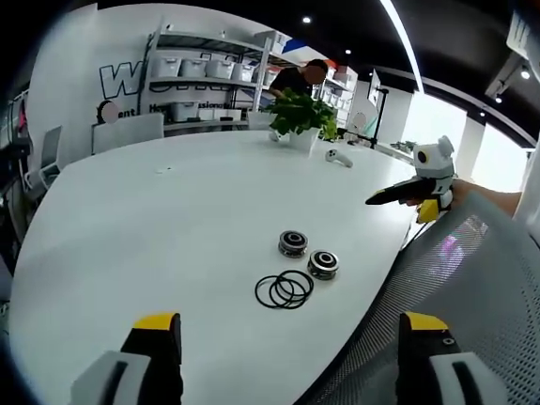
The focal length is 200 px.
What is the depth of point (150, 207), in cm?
30.8
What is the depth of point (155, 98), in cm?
159.1
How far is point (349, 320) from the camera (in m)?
0.21
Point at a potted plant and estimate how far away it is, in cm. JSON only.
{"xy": [298, 115], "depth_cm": 80.4}
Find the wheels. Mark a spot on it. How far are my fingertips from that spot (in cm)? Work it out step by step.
Where the fingertips would meet: at (302, 319), depth: about 11.6 cm
Wheels: at (292, 242), depth: about 27.9 cm
Forward = object depth - fingertip depth = 27.9 - 11.6 = 16.3 cm
Right of the fingertips: about -1.0 cm
Down from the fingertips: about -3.5 cm
Distance = sqrt(forward^2 + right^2 + down^2) = sqrt(16.3^2 + (-1.0)^2 + (-3.5)^2) = 16.7 cm
